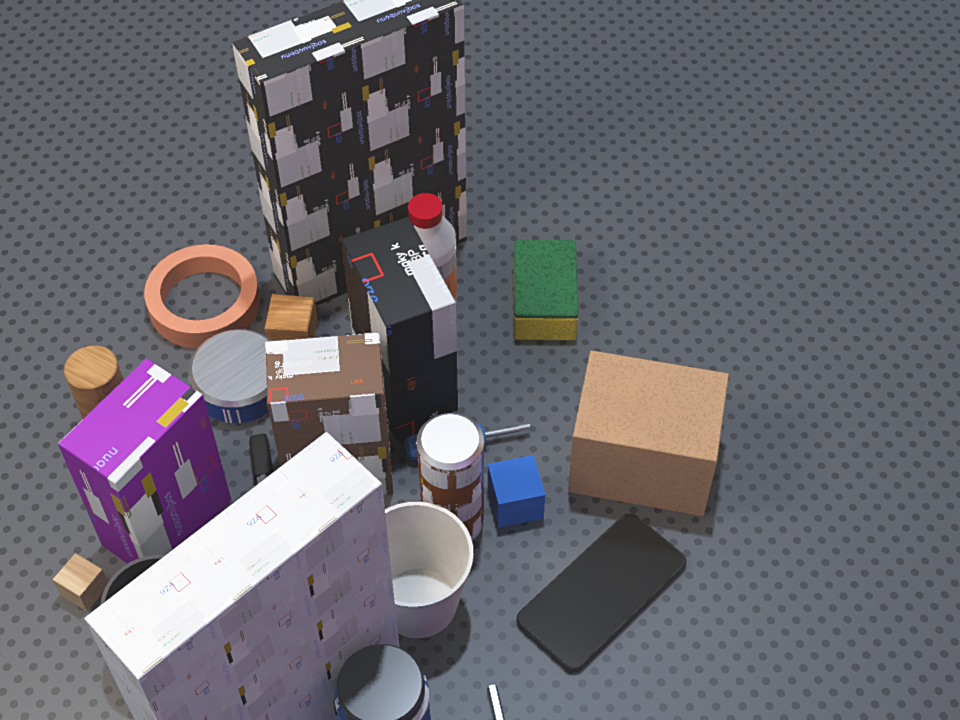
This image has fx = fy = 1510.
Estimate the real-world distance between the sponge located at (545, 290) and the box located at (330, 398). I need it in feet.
0.9

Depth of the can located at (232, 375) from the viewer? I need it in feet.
4.4

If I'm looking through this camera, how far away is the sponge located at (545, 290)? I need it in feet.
4.5

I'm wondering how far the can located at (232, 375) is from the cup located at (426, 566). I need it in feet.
0.8

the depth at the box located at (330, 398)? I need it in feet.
3.9

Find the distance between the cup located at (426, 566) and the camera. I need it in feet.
4.1

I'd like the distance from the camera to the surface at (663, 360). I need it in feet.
4.6

